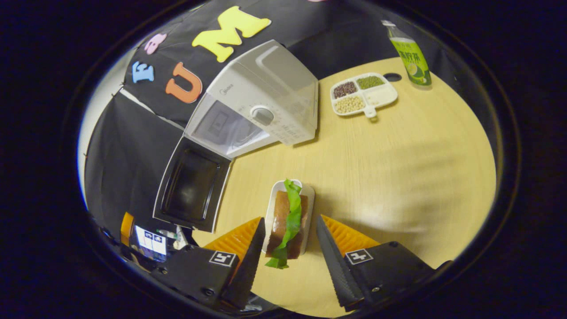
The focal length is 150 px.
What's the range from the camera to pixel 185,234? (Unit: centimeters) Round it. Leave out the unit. 82
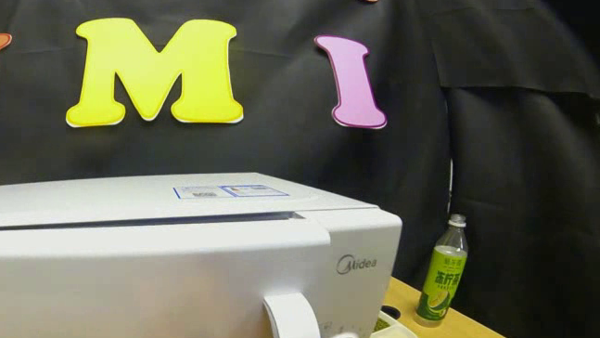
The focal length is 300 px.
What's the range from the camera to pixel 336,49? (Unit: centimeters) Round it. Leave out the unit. 71
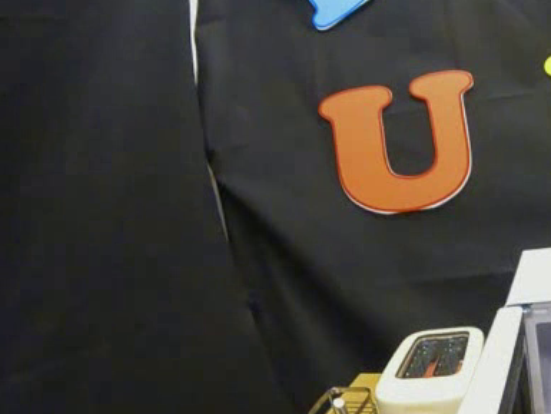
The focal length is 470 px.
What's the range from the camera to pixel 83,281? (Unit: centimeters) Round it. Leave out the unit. 74
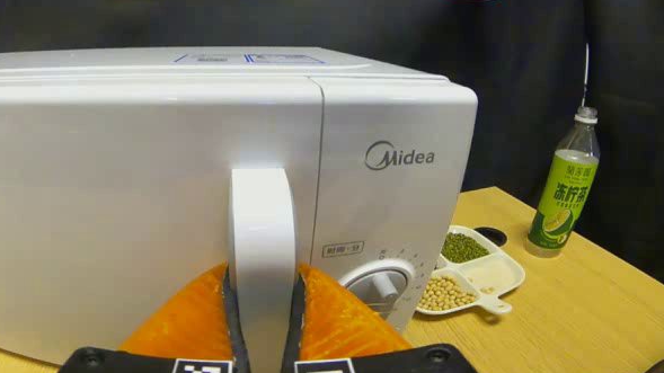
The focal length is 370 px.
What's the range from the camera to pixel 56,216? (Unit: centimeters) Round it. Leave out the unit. 11
